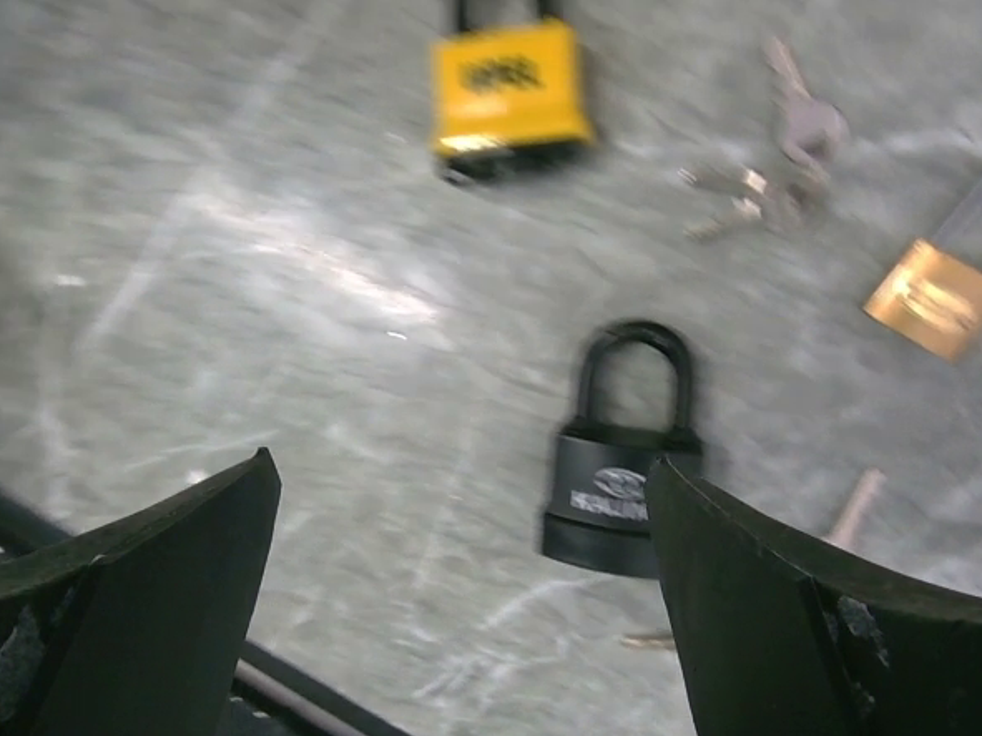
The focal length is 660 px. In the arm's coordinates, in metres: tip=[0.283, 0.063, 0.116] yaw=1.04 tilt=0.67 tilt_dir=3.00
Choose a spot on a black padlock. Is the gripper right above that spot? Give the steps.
Black padlock: pixel (612, 487)
Going straight down, the gripper lands at: (551, 372)
Gap right in the image ≈ 0.026 m
Gap up in the image ≈ -0.033 m
Image right, in the arm's axes = (cos(yaw), sin(yaw)) = (cos(1.04), sin(1.04)) = (0.506, 0.862)
Image up, in the arm's axes = (-sin(yaw), cos(yaw)) = (-0.862, 0.506)
Move = gap right × image right + gap up × image up = 0.026 × (0.506, 0.862) + (-0.033) × (-0.862, 0.506) = (0.042, 0.006) m
New position = tip + move = (0.283, 0.063) + (0.042, 0.006) = (0.325, 0.069) m
Distance to move = √(0.042² + 0.006²) = 0.042 m
Lined up (within 0.02 m)? 0.042 ≥ 0.02, so no
